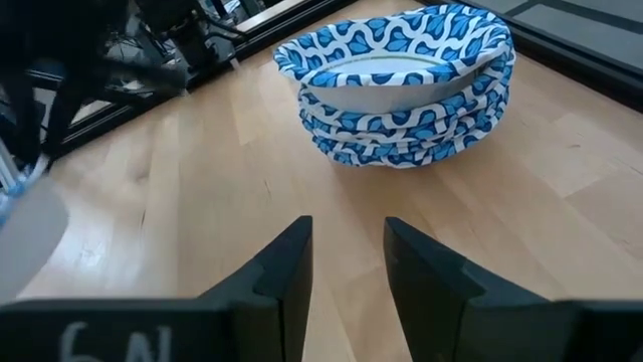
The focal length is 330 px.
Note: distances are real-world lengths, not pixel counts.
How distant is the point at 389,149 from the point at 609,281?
15.8 centimetres

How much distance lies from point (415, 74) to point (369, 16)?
41.0cm

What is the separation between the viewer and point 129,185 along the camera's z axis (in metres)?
0.467

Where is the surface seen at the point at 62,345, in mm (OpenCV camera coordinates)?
(-27, 17, 34)

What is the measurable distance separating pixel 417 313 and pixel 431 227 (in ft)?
0.628

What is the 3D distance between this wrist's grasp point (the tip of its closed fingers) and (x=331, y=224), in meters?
0.189

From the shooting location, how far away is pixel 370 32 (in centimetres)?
33.1

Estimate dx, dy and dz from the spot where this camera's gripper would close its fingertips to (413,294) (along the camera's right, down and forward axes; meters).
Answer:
(0.013, 0.010, -0.027)

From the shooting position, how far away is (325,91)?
24.0cm

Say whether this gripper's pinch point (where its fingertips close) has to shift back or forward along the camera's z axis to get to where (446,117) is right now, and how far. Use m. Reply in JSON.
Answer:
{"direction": "forward", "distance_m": 0.117}

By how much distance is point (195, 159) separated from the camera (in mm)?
448

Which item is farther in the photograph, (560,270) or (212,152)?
(212,152)

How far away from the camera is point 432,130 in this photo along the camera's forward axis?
230mm

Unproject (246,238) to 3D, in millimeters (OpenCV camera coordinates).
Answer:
(-74, 57, 323)

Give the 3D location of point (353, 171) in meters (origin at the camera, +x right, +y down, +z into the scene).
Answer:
(0.032, -0.010, 0.330)

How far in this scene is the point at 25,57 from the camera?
20.8cm

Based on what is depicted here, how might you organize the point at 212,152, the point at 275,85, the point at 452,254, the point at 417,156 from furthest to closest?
1. the point at 275,85
2. the point at 212,152
3. the point at 417,156
4. the point at 452,254

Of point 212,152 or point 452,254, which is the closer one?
point 452,254

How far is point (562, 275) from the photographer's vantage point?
8.14 inches

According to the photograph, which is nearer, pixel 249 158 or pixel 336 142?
pixel 336 142

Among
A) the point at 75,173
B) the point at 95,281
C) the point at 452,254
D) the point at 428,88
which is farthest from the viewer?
the point at 75,173

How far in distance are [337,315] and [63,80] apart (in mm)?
254

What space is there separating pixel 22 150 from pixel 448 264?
0.292m

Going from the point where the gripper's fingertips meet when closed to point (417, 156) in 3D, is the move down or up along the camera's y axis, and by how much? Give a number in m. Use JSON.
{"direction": "up", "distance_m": 0.037}

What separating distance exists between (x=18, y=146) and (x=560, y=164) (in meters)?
0.404

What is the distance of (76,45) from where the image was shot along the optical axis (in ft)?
0.680

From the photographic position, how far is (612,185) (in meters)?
0.231
